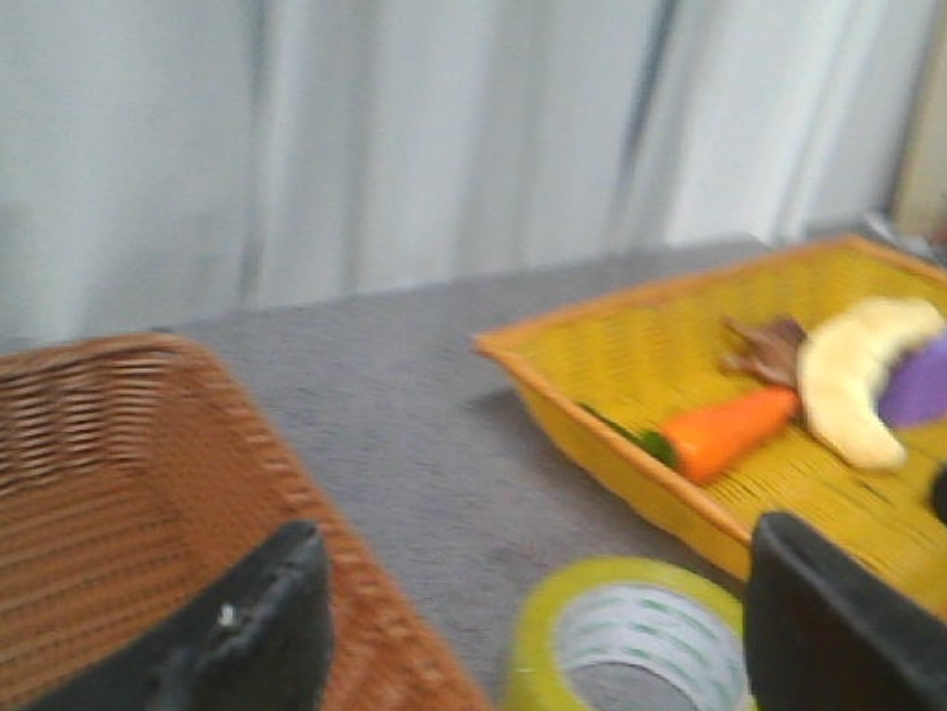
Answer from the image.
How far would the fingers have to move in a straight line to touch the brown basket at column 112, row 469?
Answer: Estimated at 40.0 centimetres.
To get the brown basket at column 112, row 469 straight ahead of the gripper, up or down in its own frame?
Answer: Go down.
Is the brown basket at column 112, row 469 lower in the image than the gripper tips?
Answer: No.
